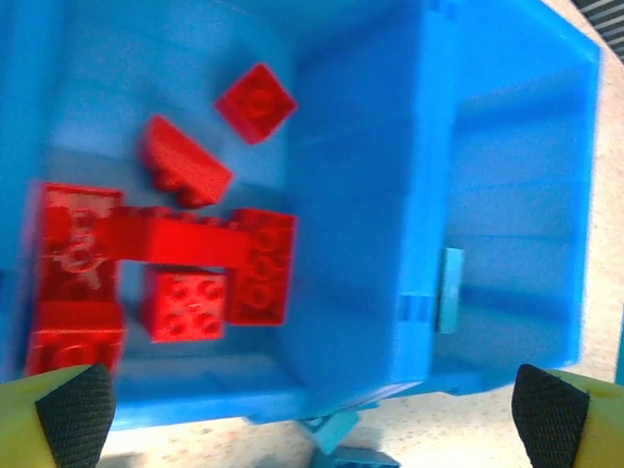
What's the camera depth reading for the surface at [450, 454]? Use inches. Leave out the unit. 14.5
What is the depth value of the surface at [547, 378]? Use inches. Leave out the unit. 3.2
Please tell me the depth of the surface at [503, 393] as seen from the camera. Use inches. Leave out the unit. 16.2
